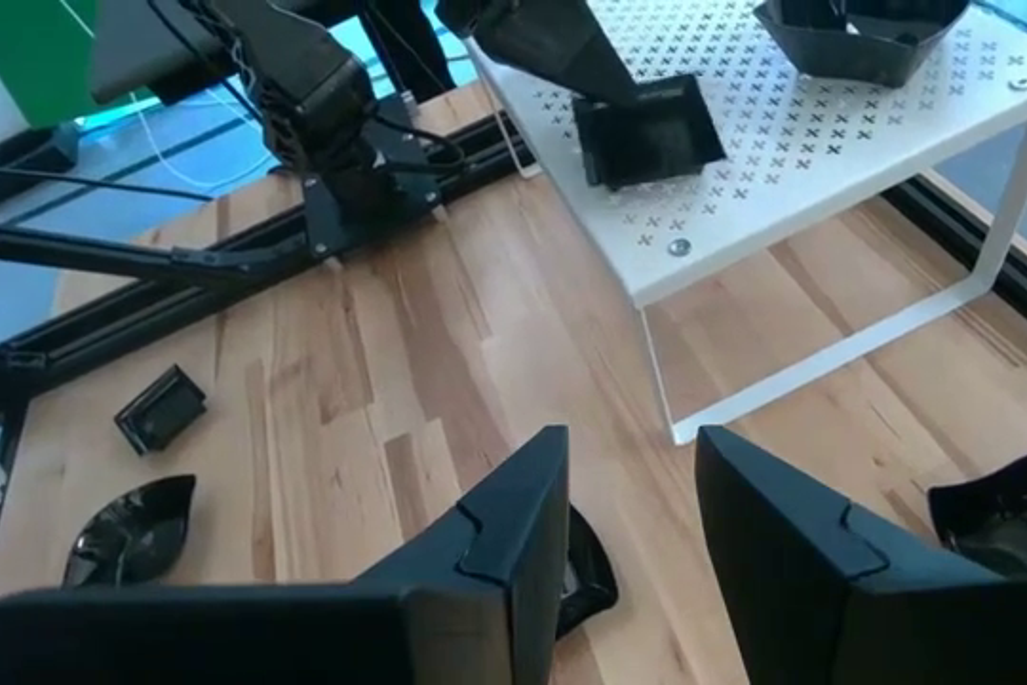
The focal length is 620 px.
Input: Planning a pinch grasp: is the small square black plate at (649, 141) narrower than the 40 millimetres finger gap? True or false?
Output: False
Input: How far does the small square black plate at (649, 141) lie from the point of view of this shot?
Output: 11.4 inches.
